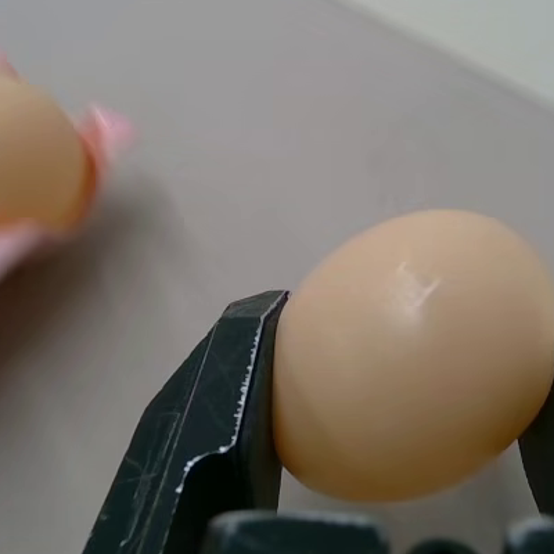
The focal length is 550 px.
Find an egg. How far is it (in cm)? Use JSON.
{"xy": [418, 340], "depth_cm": 6.9}
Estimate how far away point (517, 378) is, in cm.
7.2
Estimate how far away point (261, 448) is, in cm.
6.7
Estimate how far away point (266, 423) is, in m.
0.07
